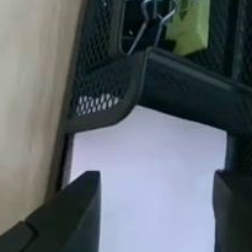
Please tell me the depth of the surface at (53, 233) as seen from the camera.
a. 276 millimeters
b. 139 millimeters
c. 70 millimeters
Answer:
c. 70 millimeters
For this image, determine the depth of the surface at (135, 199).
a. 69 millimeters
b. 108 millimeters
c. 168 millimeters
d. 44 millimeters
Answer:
c. 168 millimeters
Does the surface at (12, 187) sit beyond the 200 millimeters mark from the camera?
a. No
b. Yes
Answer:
a. No
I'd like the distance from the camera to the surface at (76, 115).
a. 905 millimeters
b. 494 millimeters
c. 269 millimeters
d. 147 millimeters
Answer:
d. 147 millimeters
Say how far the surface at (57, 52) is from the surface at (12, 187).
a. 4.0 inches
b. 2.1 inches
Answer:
b. 2.1 inches
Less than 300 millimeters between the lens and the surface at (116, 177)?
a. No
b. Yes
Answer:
b. Yes
